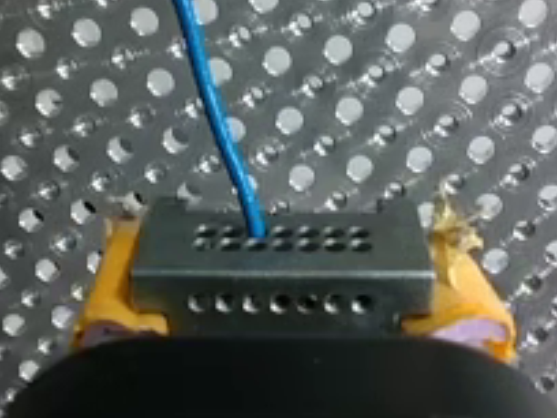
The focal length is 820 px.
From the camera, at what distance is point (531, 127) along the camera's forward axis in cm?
26.2

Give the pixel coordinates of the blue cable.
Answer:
(200,72)

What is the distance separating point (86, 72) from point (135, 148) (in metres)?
0.030

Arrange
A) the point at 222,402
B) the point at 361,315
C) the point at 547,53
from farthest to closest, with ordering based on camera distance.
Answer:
the point at 547,53 → the point at 361,315 → the point at 222,402

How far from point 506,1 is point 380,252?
6.25 inches

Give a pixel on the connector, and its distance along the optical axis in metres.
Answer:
(277, 263), 0.117 metres

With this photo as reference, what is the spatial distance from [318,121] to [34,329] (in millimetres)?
137

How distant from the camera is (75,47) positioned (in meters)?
0.272

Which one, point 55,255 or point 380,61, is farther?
point 55,255

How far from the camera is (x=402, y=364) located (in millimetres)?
84

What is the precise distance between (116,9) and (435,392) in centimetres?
21.4

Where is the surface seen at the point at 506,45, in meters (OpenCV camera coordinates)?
(0.072, -0.052, 0.257)

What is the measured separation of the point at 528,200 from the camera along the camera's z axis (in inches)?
10.67

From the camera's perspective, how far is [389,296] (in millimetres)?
115

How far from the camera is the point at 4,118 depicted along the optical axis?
285mm

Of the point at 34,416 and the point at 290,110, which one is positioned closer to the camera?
the point at 34,416

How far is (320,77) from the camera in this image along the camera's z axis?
266mm

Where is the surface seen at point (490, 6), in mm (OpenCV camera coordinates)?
(65, -62, 251)

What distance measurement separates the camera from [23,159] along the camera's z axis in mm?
290
